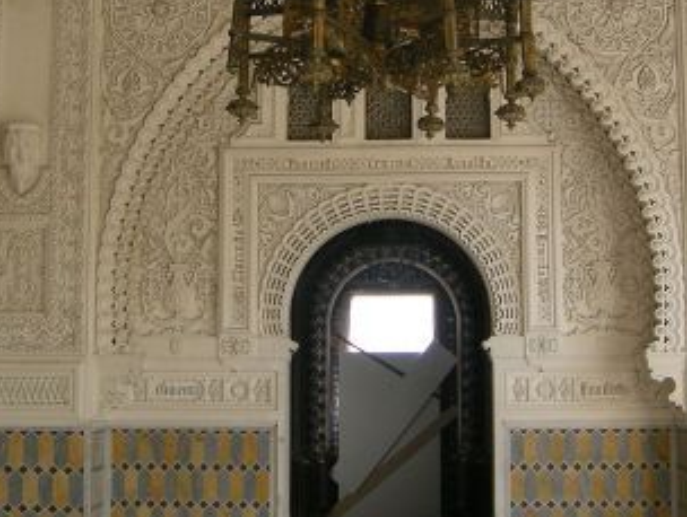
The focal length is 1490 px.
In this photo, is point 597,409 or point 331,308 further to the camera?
point 331,308

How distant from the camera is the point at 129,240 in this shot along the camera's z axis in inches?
267

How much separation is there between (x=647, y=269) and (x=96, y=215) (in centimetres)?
249

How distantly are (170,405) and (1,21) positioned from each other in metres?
1.90

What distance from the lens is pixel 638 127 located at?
654 centimetres

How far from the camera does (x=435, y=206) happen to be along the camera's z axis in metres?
6.85

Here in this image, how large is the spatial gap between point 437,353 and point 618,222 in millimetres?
6338

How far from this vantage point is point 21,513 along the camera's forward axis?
6.54m

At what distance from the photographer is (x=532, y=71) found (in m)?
3.60

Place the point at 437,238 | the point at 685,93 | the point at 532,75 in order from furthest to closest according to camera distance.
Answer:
the point at 437,238
the point at 685,93
the point at 532,75

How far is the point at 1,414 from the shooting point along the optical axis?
659 centimetres

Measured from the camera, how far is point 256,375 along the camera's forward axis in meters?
6.79

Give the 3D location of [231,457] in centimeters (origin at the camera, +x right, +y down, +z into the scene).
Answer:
(-50, 89, 676)

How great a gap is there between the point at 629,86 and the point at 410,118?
1036mm

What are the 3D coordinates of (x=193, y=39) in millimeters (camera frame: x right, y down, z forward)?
(-680, -993, 6714)

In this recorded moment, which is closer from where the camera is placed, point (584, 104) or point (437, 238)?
point (584, 104)

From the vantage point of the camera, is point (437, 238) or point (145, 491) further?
point (437, 238)

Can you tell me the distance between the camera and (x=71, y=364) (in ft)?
21.5

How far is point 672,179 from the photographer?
6524 mm

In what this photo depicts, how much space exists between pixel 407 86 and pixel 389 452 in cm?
932

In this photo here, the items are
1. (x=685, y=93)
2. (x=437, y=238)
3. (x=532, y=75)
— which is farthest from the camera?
(x=437, y=238)

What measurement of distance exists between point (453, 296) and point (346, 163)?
5.23 meters

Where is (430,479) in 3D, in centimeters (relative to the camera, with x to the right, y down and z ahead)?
(75, 189, 1287)
